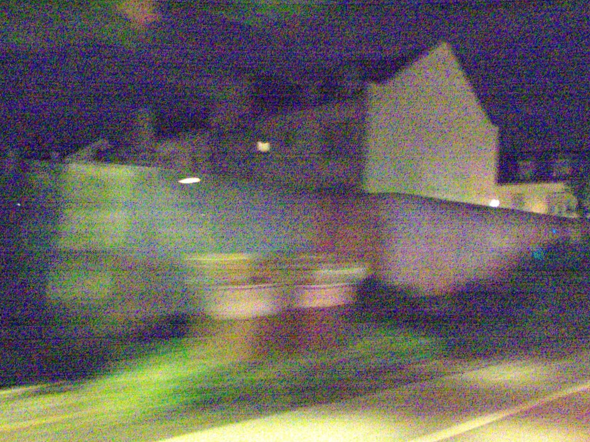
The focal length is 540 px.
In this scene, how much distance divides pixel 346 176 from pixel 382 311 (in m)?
16.6

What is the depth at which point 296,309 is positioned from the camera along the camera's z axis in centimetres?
526

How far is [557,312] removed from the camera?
26.5 ft

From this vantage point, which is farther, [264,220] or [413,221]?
[413,221]

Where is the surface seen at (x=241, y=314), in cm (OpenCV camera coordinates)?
(-47, 80, 483)

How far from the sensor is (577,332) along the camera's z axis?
776 cm

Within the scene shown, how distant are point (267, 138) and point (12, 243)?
2050 cm

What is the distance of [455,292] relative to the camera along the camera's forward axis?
781 centimetres

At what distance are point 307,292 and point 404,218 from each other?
2.45 m

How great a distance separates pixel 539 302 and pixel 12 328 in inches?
287

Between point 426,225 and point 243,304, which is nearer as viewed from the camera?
point 243,304

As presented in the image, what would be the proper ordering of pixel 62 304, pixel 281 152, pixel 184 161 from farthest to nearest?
1. pixel 184 161
2. pixel 281 152
3. pixel 62 304

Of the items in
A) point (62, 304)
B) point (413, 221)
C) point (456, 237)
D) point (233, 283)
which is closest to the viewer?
point (233, 283)

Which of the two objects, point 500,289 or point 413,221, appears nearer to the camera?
point 413,221

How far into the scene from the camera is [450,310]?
22.9ft

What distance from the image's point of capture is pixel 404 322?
6480 millimetres

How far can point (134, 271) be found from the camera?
542 centimetres

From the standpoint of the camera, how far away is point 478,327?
6955mm

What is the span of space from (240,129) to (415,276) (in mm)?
22573

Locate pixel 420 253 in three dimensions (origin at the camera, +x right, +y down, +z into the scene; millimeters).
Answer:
(1731, 425, 7408)

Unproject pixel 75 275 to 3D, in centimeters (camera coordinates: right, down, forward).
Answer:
(-236, 56, 603)

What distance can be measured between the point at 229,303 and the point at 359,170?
18.0m

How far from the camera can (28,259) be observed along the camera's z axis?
23.3 ft
